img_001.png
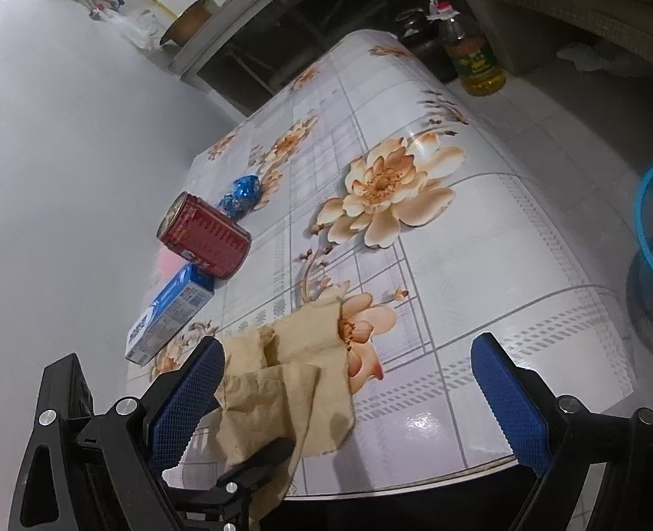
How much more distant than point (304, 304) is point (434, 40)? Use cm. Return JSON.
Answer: {"estimate_cm": 61.8}
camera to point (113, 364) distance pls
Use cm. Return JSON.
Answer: {"estimate_cm": 45.1}
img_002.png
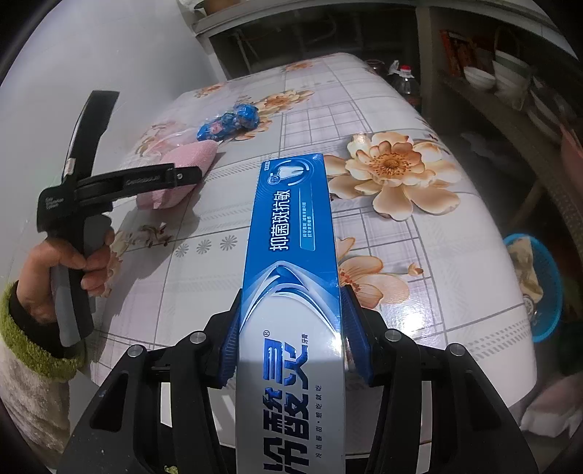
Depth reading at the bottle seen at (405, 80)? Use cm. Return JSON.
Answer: {"estimate_cm": 69.5}
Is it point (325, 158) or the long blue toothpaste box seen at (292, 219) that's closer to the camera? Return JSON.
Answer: {"estimate": "long blue toothpaste box seen at (292, 219)"}
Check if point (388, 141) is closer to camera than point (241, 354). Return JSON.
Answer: {"estimate": false}
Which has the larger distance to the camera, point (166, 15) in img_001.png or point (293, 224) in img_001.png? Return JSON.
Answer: {"estimate": "point (166, 15) in img_001.png"}
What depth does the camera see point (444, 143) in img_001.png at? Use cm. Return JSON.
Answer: {"estimate_cm": 21.4}
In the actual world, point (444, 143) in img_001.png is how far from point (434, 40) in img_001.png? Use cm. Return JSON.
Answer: {"estimate_cm": 98.1}
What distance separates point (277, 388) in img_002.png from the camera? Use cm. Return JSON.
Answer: {"estimate_cm": 7.6}
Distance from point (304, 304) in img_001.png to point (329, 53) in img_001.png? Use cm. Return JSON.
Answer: {"estimate_cm": 59.3}
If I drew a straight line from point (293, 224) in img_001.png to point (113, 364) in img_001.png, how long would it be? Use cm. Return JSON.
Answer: {"estimate_cm": 43.6}
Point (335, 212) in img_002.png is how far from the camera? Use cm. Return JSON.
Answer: {"estimate_cm": 16.1}
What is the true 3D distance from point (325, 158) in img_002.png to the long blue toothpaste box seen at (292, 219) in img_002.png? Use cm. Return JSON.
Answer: {"estimate_cm": 10.4}
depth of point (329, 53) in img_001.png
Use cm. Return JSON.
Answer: {"estimate_cm": 57.6}
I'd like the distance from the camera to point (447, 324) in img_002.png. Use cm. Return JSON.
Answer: {"estimate_cm": 9.8}
